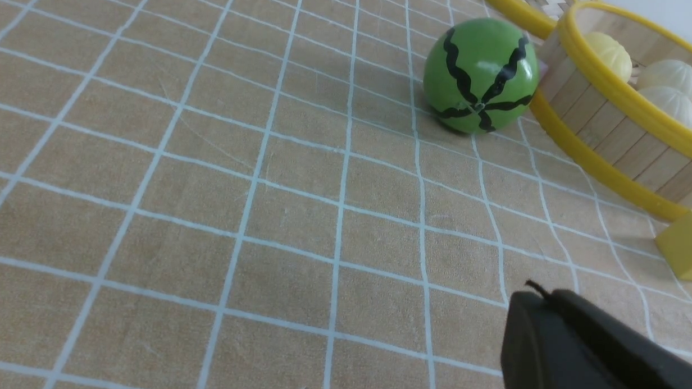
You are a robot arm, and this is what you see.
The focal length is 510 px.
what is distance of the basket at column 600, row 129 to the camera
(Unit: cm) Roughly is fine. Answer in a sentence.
In camera coordinates, the basket at column 600, row 129 has a depth of 38 centimeters.
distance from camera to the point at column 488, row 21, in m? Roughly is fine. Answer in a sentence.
The z-distance from the camera to the point at column 488, row 21 is 0.33 meters.
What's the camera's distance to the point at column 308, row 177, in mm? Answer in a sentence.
The z-distance from the camera to the point at column 308, row 177 is 274 millimeters.
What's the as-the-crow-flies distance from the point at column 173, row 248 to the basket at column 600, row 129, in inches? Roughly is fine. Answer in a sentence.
The point at column 173, row 248 and the basket at column 600, row 129 sit about 13 inches from each other.
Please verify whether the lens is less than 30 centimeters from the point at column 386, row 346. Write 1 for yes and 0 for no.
1
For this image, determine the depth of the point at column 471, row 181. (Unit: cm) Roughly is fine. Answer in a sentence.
In camera coordinates, the point at column 471, row 181 has a depth of 33 centimeters.
